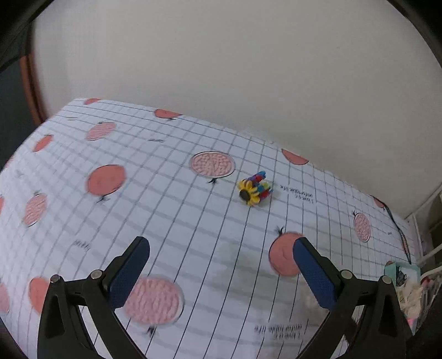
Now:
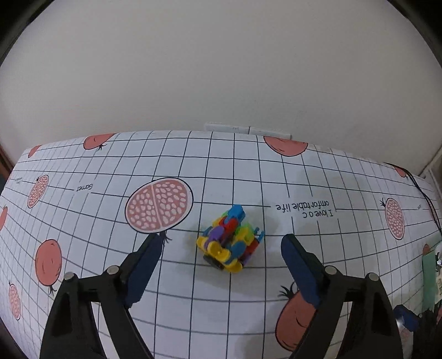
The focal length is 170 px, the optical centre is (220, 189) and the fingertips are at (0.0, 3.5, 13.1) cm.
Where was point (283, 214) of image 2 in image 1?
[283, 191]
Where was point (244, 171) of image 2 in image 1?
[266, 163]
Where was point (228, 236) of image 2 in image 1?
[257, 181]
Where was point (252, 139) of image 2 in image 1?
[274, 148]
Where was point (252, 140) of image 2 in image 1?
[274, 148]
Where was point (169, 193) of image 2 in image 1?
[221, 160]
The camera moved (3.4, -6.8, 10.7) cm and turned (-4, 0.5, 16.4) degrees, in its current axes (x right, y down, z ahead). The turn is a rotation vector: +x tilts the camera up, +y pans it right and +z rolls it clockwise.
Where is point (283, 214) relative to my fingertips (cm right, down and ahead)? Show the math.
Same point in image 1: (283, 191)
Lens distortion: too large to triangulate
Estimated depth: about 15.4 cm
Right of the camera: about 6.0 cm
Down from the camera: about 2.4 cm
Offset = (right, down, depth) - fingertips = (6.0, 2.4, 15.4) - (0.0, 3.5, 13.1) = (6.0, -1.1, 2.3) cm
Between the fingers? no
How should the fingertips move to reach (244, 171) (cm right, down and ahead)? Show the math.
Same point in image 1: (266, 163)
Lens distortion: too large to triangulate
Estimated depth: about 18.1 cm
Right of the camera = (x - centre x) * depth / focal length = (244 - 220) * 18.1 / 170 = 2.6 cm
Down from the camera = (y - centre y) * depth / focal length = (171 - 189) * 18.1 / 170 = -1.9 cm
Offset = (right, down, depth) - fingertips = (2.6, -1.9, 18.1) - (0.0, 3.5, 13.1) = (2.6, -5.4, 5.0) cm
Between the fingers? no
